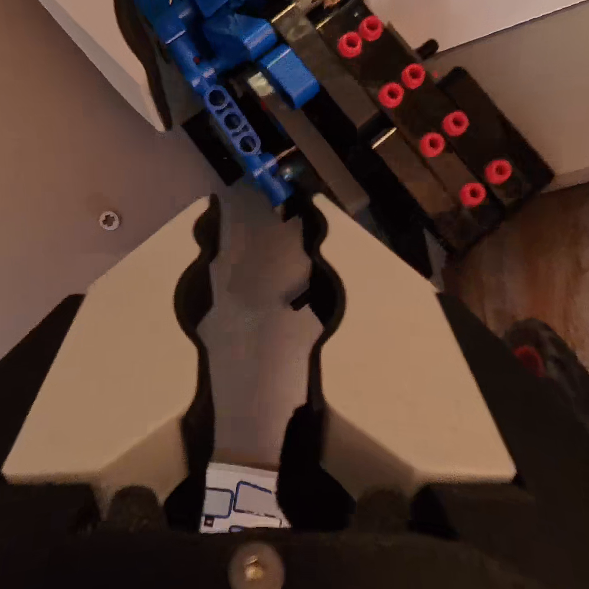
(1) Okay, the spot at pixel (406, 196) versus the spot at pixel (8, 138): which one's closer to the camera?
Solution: spot at pixel (406, 196)
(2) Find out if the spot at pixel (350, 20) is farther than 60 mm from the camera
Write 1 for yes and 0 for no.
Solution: 1
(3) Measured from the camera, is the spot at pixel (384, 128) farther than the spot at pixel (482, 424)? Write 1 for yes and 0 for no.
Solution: 1
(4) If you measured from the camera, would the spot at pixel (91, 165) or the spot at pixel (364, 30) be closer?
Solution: spot at pixel (364, 30)
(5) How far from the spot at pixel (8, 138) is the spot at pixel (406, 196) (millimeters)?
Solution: 156
